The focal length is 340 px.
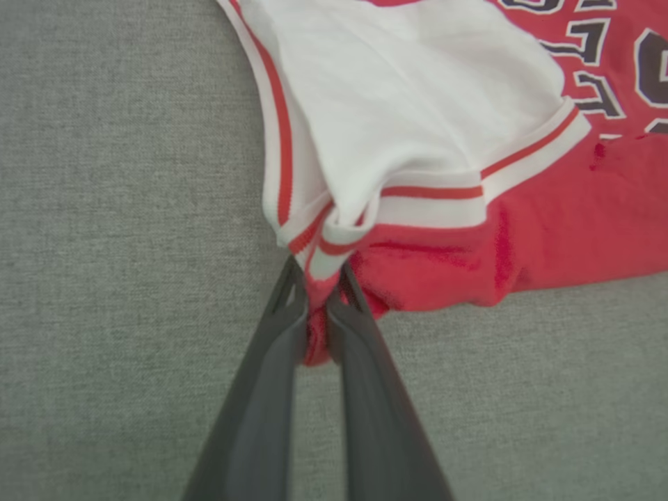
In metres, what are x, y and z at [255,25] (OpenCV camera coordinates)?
(-0.032, -0.093, 0.132)

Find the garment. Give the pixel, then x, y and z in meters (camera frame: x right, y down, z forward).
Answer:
[591, 222], at (0.113, -0.013, 0.157)

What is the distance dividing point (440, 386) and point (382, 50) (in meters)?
0.139

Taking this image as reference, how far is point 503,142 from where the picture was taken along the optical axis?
5.85 inches

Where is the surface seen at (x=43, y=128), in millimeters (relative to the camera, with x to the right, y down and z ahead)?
(-111, -47, 116)

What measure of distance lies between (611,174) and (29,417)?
25.7 centimetres

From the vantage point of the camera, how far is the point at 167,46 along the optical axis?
0.132m

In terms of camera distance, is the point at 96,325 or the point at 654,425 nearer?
the point at 96,325

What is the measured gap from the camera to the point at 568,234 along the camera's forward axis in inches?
6.02

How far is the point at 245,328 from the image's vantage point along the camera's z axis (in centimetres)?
12.3

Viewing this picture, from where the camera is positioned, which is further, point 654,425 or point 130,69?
point 654,425

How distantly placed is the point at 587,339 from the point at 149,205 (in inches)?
7.50

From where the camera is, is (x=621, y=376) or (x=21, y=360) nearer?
(x=21, y=360)

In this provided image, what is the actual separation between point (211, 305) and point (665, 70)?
0.862 feet

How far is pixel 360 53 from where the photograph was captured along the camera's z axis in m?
0.131

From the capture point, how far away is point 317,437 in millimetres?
126

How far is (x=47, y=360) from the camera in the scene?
107 mm

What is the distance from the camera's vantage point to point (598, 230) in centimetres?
15.7
